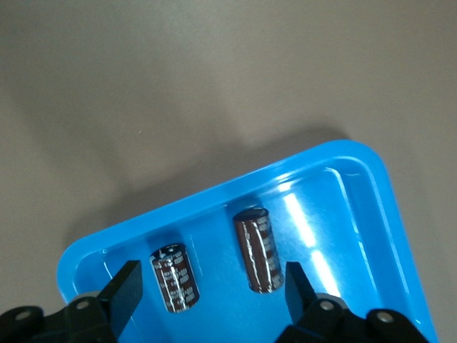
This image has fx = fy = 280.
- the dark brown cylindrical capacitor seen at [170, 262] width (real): 0.027 m.
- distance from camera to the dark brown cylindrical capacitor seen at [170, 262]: 0.207 m.
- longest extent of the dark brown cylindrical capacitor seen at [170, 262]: 0.051 m.
